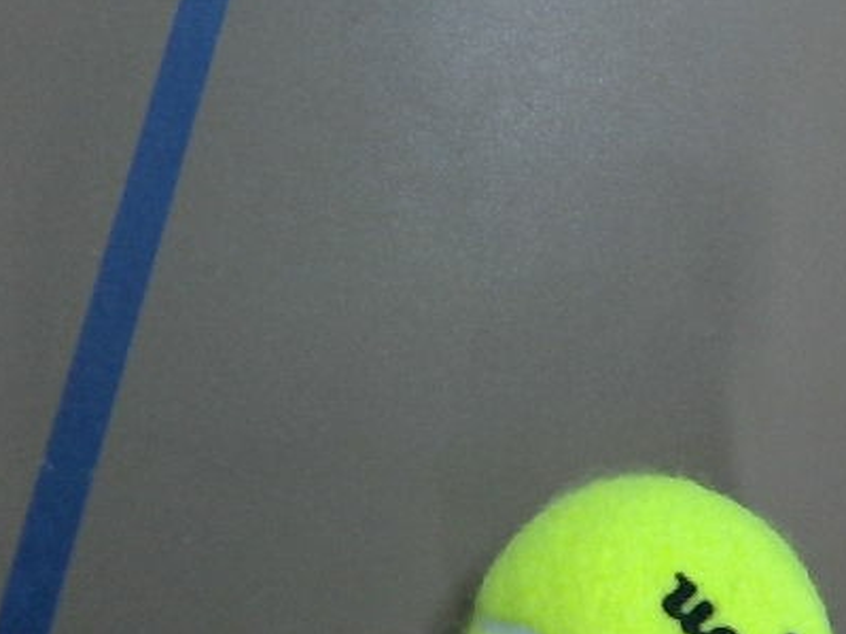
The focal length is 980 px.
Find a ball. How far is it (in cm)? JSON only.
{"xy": [645, 601], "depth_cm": 16.2}
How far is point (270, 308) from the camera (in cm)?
21.2
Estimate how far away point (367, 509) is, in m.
0.208
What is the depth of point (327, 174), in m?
0.221
